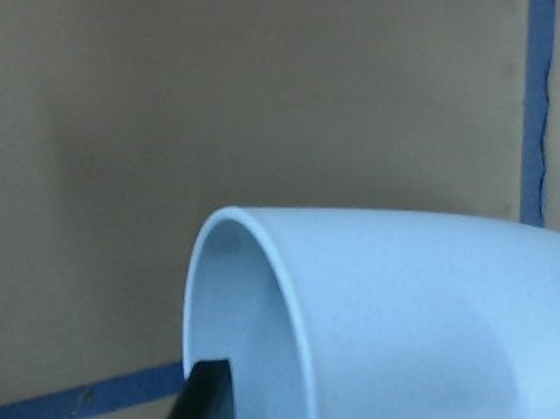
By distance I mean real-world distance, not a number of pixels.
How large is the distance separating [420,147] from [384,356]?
8.7 centimetres

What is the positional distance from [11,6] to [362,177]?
0.314 ft

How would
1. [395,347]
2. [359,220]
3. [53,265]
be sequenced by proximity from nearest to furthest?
[395,347] < [359,220] < [53,265]

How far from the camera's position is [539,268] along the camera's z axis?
16.2 cm

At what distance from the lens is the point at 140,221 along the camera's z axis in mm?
187

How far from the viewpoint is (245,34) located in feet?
0.594

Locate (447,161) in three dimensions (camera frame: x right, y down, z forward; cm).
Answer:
(4.9, -1.4, 20.9)

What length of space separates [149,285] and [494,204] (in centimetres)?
10.6

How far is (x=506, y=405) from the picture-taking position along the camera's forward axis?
0.146m

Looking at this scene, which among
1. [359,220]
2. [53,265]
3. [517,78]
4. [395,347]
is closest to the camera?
[395,347]

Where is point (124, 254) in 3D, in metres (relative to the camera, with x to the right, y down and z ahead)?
(-0.039, 0.011, 0.188)

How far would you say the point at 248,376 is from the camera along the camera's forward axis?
18.8cm

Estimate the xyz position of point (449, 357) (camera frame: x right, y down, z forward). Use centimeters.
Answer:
(3.3, 2.9, 14.0)

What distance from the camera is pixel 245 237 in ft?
0.584

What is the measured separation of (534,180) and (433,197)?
0.036 metres

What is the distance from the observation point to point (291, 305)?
132mm

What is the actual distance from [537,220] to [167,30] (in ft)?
0.423

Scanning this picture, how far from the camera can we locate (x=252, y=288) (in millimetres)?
188

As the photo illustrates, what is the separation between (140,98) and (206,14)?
0.026 m

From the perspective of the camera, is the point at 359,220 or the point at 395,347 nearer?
the point at 395,347

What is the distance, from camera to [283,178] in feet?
0.641

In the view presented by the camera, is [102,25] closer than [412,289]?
No

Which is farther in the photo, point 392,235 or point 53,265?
point 53,265
